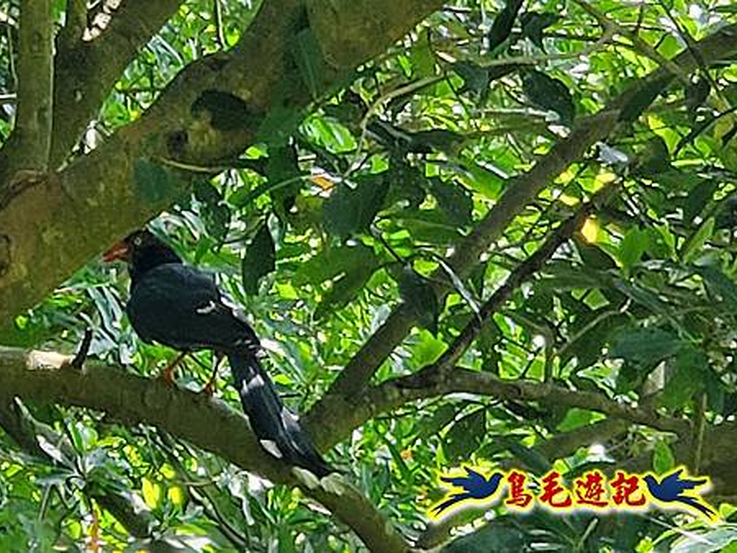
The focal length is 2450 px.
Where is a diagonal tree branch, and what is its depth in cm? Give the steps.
Location: (505, 293)
Opposite edges: (413, 386), (611, 185)
Size in pixels = sqrt((611 - 413)^2 + (386 - 185)^2) = 282 px
Real size ≈ 47.2 cm
Depth = focal length * real size / size in pixels = 2450 * 47.2 / 282 = 410.1 cm
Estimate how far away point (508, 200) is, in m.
4.233
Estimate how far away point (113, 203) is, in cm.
360.2
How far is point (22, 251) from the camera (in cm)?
361.2
